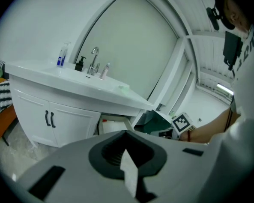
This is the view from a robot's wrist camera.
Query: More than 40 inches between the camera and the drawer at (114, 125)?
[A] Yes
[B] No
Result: [B] No
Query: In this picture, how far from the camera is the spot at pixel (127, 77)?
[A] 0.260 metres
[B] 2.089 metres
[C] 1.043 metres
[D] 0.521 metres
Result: [C] 1.043 metres
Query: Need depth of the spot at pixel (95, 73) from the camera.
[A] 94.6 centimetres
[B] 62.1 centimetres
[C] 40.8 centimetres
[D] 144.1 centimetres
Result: [B] 62.1 centimetres
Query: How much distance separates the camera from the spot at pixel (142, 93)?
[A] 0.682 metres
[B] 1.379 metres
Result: [B] 1.379 metres
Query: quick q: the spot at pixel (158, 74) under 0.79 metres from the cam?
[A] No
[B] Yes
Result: [A] No
